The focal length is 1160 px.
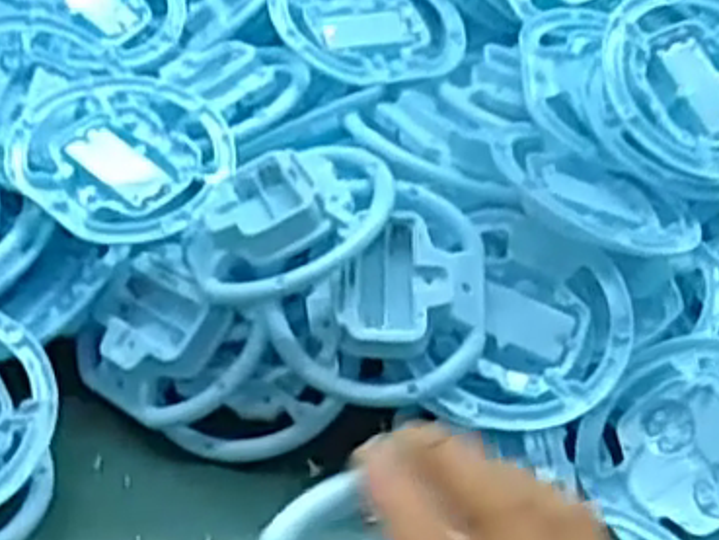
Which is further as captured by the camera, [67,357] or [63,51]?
[63,51]

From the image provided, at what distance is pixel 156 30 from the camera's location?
67.3cm

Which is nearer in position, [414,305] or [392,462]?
[392,462]

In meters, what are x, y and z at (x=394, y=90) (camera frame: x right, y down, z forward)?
(0.018, -0.093, 0.601)

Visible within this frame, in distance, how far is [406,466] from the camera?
31.1cm

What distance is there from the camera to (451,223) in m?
0.53

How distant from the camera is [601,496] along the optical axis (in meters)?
0.51

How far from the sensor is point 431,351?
20.42 inches

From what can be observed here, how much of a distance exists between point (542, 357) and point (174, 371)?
0.17 m

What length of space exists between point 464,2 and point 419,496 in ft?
1.32

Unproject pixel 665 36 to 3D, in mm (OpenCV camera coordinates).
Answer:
(151, -115, 576)

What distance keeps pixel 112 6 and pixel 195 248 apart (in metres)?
0.21

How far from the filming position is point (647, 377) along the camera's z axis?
20.72 inches

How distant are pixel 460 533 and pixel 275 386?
0.24m

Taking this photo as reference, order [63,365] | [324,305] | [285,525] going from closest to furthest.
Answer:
[285,525] < [324,305] < [63,365]

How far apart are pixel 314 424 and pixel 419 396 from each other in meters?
0.06

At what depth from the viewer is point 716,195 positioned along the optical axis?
563 millimetres

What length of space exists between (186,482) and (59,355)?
3.66 inches

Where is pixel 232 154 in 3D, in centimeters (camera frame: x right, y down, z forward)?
(-6.1, -5.6, 56.1)

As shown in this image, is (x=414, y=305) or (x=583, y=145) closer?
(x=414, y=305)

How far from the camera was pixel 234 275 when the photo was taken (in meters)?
0.52

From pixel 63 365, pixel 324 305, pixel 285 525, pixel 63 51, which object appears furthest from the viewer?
pixel 63 51

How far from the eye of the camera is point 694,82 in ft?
1.87
